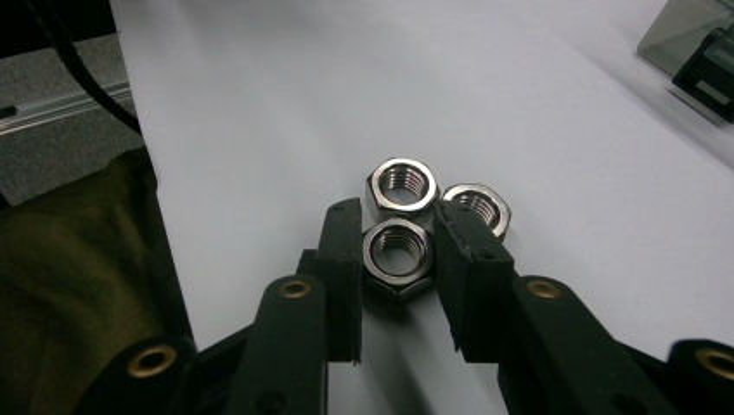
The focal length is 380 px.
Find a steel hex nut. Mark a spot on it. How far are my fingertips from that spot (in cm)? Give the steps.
Where the fingertips would meet: pixel (396, 228), depth ≈ 11.2 cm
Steel hex nut: pixel (400, 173), depth ≈ 10.9 cm
Forward = object depth - fingertip depth = 10.9 - 11.2 = -0.3 cm
Right of the fingertips ≈ 0.1 cm
Down from the fingertips ≈ -1.6 cm
Straight-line distance = √(forward² + right² + down²) = √((-0.3)² + 0.1² + (-1.6)²) = 1.6 cm
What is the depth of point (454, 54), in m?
0.171
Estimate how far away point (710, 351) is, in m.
0.056
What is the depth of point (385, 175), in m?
0.107
